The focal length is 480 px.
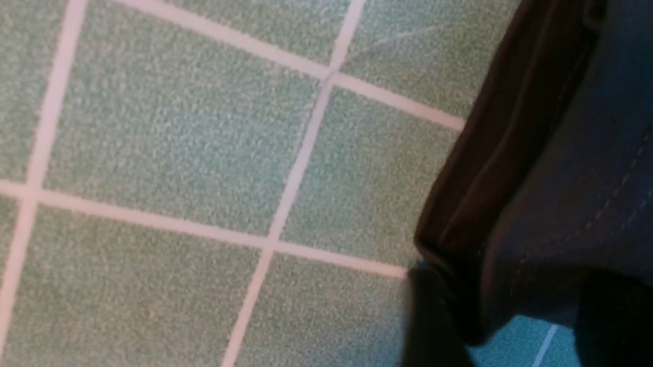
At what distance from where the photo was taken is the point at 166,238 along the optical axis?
0.103 metres

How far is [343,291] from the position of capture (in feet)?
0.397

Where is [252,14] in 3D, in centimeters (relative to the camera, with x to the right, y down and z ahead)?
(-1.5, -3.3, 9.6)

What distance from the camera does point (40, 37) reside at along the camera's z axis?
0.086 meters

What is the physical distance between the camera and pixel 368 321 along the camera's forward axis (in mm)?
126

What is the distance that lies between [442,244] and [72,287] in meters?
0.083

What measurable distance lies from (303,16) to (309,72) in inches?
0.44

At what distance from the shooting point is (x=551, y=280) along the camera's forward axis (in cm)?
12.1

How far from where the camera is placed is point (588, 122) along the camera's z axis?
11.0cm

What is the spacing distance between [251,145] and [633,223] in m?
0.095

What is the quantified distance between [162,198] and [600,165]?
0.325 feet

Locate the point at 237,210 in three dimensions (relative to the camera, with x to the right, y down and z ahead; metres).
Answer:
(-0.019, 0.006, 0.106)

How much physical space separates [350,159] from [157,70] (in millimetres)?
45

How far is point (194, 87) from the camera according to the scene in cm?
9.7

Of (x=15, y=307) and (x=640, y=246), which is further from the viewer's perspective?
(x=640, y=246)

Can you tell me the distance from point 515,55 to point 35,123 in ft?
0.327

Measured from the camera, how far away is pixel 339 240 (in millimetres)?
117

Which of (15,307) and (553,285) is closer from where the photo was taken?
(15,307)

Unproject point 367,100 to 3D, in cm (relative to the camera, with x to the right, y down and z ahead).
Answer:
(0.9, -1.9, 10.9)

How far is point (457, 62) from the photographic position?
0.371 feet
